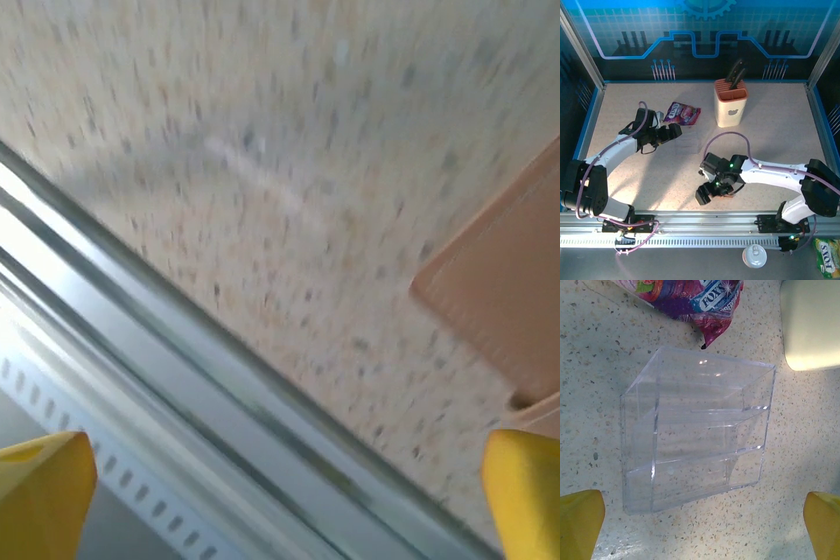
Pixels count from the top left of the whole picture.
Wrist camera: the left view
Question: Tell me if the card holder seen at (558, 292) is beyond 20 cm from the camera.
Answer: no

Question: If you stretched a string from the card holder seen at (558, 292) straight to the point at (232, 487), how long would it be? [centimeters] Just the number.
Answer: 14.5

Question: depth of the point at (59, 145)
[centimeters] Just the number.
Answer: 17.2

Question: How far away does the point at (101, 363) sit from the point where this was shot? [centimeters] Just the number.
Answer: 20.1

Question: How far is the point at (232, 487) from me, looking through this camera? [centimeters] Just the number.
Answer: 19.0

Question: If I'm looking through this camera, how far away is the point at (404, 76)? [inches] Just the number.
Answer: 4.5

